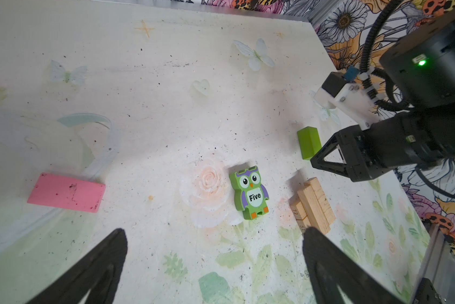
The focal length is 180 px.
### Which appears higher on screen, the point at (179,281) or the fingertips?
The fingertips.

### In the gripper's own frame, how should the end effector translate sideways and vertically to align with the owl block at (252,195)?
0.059 m to the right; 0.116 m down.

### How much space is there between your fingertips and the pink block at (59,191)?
~0.187 m.

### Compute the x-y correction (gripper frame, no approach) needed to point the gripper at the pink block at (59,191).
0.160 m to the left; 0.046 m down.

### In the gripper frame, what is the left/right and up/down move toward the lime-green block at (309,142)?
0.197 m to the right; 0.092 m down.

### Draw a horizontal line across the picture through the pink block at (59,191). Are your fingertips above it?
No.

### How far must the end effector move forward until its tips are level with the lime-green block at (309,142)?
~0.265 m.

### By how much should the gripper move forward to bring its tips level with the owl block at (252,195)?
~0.152 m.

